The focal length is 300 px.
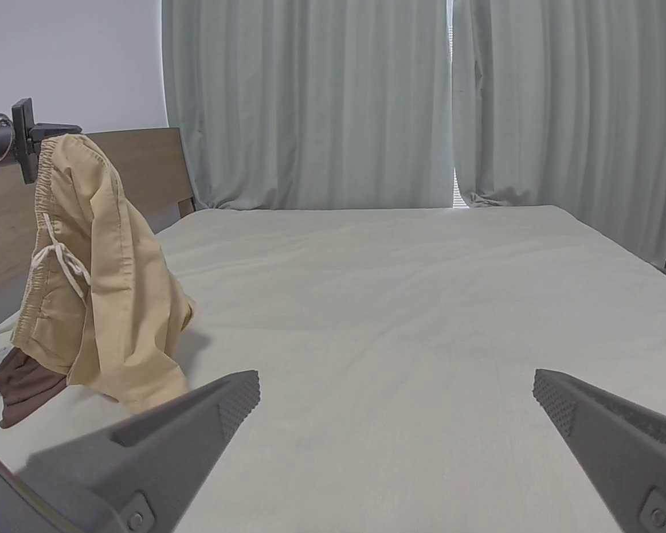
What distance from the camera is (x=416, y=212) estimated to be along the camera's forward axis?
130.9 centimetres

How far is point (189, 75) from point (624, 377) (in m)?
2.003

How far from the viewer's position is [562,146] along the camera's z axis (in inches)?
42.21

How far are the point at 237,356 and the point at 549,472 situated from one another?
0.521 m

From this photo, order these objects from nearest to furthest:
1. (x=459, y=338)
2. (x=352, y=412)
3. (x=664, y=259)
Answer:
1. (x=352, y=412)
2. (x=459, y=338)
3. (x=664, y=259)

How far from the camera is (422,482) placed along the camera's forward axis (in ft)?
0.977

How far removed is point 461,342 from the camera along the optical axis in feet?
1.644

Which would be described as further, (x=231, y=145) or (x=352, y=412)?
(x=231, y=145)

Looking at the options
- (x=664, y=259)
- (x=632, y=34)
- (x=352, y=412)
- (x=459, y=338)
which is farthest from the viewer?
(x=664, y=259)

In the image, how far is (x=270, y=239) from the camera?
113.4 centimetres

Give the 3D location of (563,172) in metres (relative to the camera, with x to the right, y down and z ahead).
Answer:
(1.118, -0.444, 1.128)

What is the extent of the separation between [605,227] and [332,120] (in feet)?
5.068

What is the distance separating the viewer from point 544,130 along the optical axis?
3.521 ft

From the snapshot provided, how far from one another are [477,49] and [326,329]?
131.1 cm

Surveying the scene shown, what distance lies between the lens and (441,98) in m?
1.143

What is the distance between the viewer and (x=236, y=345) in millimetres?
585

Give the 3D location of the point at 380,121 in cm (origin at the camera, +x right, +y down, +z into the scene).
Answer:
(20.8, -67.6, 128.1)

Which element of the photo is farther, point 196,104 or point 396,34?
point 196,104

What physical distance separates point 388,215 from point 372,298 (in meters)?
0.712

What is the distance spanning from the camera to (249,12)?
1.157 m

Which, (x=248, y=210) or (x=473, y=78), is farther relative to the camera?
(x=248, y=210)

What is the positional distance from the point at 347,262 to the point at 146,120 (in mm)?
1346

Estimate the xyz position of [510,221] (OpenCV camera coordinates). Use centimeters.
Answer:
(72.9, -17.4, 107.3)
